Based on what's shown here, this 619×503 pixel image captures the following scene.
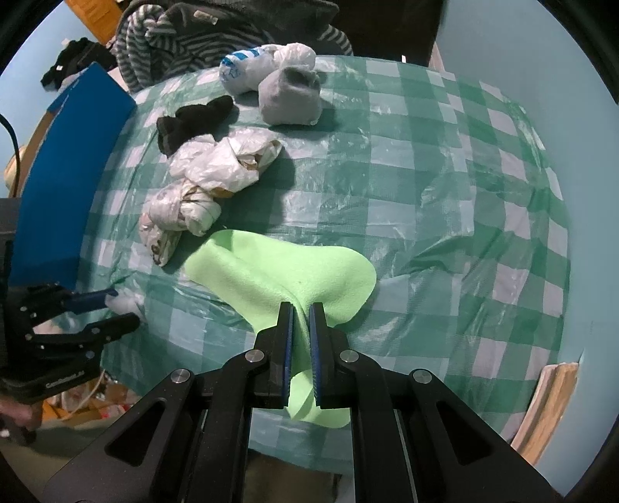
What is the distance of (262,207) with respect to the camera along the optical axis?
17.8cm

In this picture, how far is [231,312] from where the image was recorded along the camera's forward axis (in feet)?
0.54

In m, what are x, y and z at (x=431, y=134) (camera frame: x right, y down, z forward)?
(0.114, -0.100, 0.166)

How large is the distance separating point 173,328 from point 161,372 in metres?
0.05

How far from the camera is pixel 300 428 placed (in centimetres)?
13.8

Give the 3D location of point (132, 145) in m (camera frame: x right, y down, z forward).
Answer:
(-0.214, -0.135, 0.229)

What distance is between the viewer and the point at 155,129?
225mm

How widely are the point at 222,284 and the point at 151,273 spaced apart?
85 mm

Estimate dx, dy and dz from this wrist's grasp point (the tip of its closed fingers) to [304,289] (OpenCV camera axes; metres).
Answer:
(0.002, -0.014, 0.006)

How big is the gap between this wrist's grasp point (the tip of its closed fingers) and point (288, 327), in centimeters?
3.5

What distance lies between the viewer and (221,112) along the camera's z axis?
18.9 cm

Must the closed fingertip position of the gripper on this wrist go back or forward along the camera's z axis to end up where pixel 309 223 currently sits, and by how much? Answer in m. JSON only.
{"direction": "forward", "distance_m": 0.040}

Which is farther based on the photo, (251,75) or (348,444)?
(251,75)

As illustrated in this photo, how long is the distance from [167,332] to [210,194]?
121 mm

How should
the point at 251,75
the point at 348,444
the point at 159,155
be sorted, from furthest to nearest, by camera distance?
the point at 159,155, the point at 251,75, the point at 348,444

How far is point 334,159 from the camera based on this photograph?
176 mm

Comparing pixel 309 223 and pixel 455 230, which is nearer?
pixel 455 230

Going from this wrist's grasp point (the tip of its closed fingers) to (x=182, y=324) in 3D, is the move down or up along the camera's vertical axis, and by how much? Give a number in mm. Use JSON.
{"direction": "down", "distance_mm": 23}

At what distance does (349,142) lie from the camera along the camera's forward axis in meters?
0.18

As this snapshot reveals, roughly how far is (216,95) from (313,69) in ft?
0.37

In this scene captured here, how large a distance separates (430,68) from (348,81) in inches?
4.27

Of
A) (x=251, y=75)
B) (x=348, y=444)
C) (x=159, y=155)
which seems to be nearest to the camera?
(x=348, y=444)

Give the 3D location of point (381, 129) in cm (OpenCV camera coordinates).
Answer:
(6.9, -10.3, 17.5)

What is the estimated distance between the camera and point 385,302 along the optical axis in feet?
0.48

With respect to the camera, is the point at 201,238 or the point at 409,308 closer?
the point at 409,308

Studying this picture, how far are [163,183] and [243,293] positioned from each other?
0.484 feet

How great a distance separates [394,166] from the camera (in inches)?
6.56
